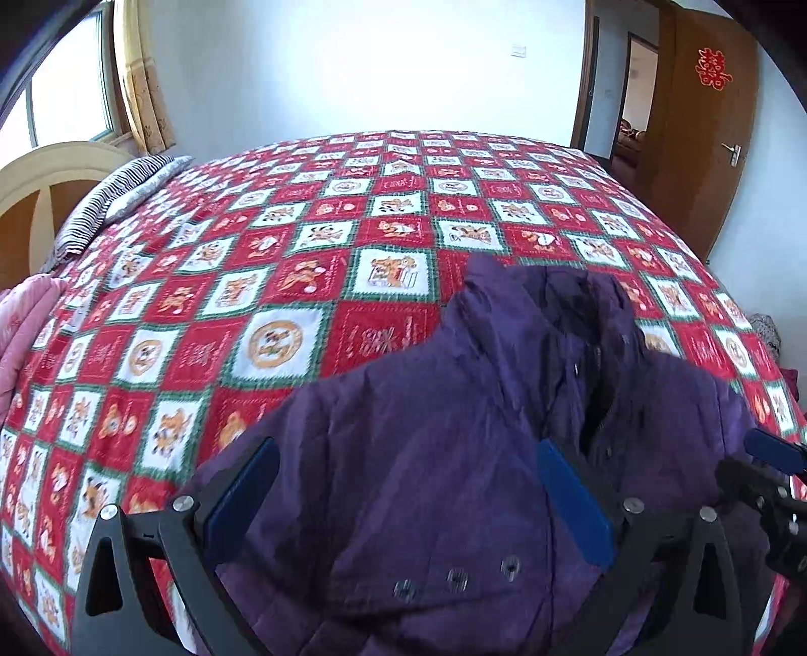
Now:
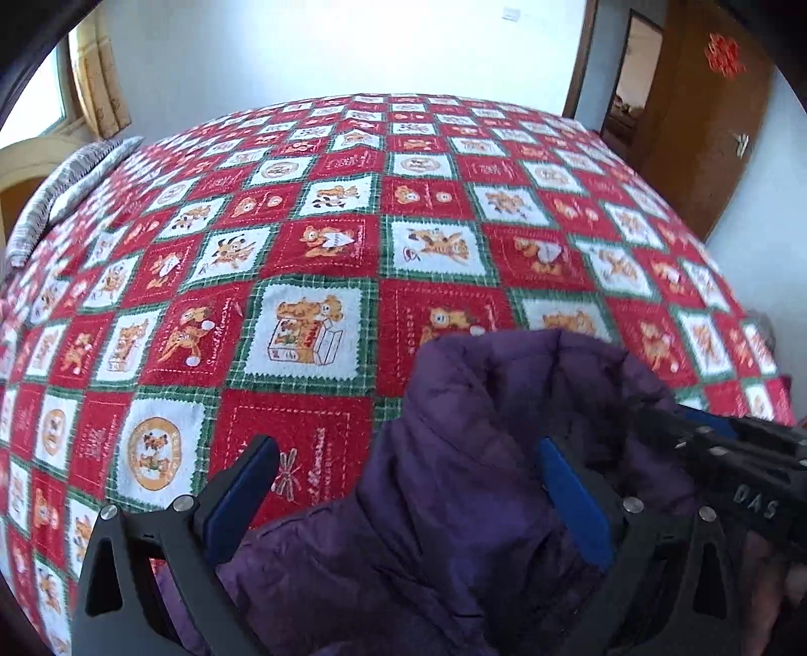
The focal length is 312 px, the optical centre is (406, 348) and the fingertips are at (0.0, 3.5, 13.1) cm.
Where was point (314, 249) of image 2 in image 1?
[390, 233]
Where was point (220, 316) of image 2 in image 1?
[329, 265]
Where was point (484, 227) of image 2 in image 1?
[501, 224]
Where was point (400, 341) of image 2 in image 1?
[453, 278]
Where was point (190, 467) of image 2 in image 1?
[310, 346]
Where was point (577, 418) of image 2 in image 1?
[564, 313]
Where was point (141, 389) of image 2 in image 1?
[263, 306]
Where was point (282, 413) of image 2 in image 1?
[382, 311]
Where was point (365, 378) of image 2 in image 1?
[434, 294]
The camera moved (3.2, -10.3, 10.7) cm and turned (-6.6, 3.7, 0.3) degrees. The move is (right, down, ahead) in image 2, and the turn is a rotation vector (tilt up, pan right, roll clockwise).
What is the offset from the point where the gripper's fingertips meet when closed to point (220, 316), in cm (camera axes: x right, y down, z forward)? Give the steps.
Same point in image 1: (329, 265)
Lens distortion: significant, but it mostly cancels in the depth
With the camera's turn undone = (329, 265) rotated by (6.6, -3.7, -0.3) degrees = (303, 224)
Disparity in y = 224 - 316 = -92 px
Pixels from centre = 224 - 348 = -124 px
Depth = (focal length * move down - pixels from centre * move ahead) / disparity = (312 * (-10.3) - (-124) * 10.7) / (-92) = (-3213.6 - (-1326.8)) / (-92) = -1886.8 / (-92) = 20.5 cm
Right of the camera ~ -14.1 cm
Down from the camera ~ -2.4 cm
Offset = (right, down, depth) - fingertips = (-14.1, -2.4, 20.5) - (0.0, 3.5, 13.1) = (-14.1, -5.9, 7.4) cm
Between the fingers? no
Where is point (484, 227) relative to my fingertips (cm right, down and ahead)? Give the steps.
Same point in image 1: (501, 224)
Lens distortion: too large to triangulate
Depth ~ 27.5 cm
Right of the camera ~ 7.5 cm
Down from the camera ~ -11.5 cm
Offset = (right, down, depth) - fingertips = (7.5, -11.5, 27.5) - (0.0, 3.5, 13.1) = (7.5, -15.0, 14.4) cm
Between the fingers? no
